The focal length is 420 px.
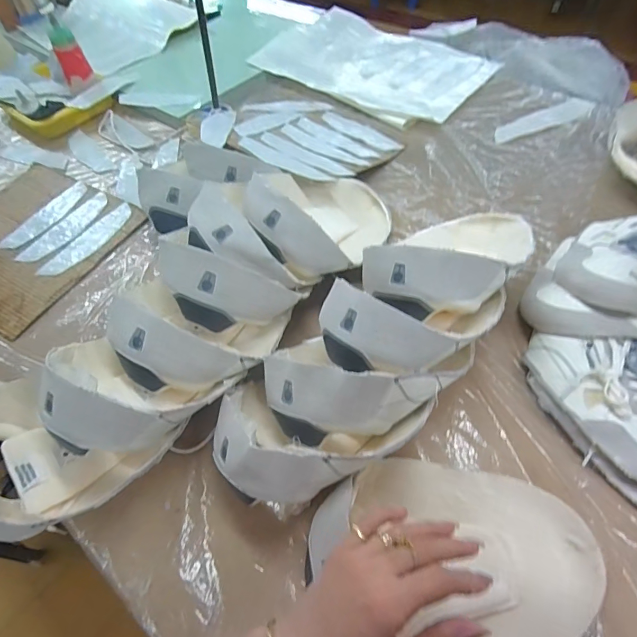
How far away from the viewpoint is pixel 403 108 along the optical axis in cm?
83.2

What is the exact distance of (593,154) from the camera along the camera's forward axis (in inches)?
28.34

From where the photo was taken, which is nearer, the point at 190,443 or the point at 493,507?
the point at 493,507

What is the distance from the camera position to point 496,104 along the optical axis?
2.694 feet

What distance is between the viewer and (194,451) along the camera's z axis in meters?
0.437

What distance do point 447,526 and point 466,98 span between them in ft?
2.637

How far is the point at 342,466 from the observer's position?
13.62 inches

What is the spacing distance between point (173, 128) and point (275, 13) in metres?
0.420

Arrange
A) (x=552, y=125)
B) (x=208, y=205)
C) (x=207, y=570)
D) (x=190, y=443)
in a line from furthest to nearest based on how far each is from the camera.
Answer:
(x=552, y=125) > (x=208, y=205) > (x=190, y=443) > (x=207, y=570)

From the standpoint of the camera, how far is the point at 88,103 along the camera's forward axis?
0.861 metres

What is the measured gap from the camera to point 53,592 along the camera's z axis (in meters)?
0.936

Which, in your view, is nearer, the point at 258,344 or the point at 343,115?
the point at 258,344

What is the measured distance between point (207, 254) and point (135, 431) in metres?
0.197

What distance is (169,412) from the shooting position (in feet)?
1.200

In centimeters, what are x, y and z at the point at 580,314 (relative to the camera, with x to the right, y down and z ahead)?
(28.2, -0.1, 46.3)

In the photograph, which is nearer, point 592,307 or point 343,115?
point 592,307

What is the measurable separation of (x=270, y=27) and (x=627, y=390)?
0.998 m

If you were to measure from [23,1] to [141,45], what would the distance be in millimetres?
418

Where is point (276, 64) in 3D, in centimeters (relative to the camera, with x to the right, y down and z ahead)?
(-8.9, -51.7, 92.2)

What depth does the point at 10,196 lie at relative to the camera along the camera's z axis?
2.419 feet

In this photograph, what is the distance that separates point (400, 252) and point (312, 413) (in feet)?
0.644

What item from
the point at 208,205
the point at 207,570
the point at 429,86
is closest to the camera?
the point at 207,570

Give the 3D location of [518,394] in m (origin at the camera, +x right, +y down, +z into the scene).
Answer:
(0.218, 0.086, 0.457)
